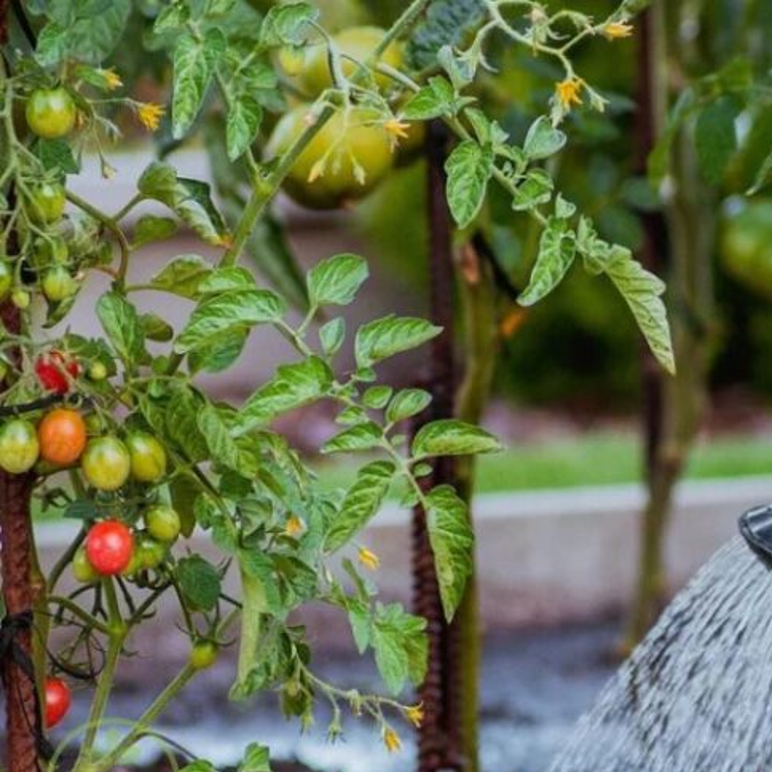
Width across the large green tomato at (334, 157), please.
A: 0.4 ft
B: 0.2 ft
B
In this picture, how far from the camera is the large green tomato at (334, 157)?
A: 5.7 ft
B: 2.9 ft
A
